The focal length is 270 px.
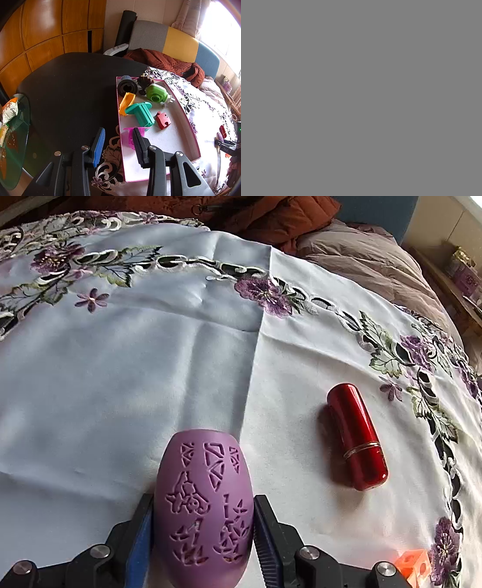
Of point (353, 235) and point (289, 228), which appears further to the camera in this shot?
point (353, 235)

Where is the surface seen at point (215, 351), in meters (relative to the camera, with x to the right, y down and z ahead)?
(-0.018, -0.028, 0.184)

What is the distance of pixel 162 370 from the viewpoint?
0.162m

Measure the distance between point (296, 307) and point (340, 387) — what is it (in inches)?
4.12

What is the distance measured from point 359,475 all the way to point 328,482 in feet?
0.066

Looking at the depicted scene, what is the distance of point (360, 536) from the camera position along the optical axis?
137mm

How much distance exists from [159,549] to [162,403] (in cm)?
8.3

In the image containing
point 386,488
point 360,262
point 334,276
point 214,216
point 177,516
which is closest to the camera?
point 177,516

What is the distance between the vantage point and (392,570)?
2.44 inches

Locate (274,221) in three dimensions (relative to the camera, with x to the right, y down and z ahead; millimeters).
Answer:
(79, -353, 466)

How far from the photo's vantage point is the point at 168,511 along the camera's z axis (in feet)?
0.300

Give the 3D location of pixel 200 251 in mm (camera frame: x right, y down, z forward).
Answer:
(-39, -159, 267)

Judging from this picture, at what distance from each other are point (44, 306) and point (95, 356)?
74mm

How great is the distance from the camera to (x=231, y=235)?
0.319m

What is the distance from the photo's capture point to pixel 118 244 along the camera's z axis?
0.246 metres

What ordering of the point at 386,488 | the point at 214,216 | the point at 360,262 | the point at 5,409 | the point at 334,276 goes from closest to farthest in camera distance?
the point at 5,409 → the point at 386,488 → the point at 334,276 → the point at 360,262 → the point at 214,216

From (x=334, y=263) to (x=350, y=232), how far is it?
0.684ft

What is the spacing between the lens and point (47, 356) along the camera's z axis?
142 millimetres

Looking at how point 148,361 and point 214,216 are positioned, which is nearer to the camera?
point 148,361

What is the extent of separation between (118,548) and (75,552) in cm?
4.8

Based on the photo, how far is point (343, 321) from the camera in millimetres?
259

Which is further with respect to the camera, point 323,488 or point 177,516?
point 323,488

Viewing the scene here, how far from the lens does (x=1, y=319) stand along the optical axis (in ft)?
0.512
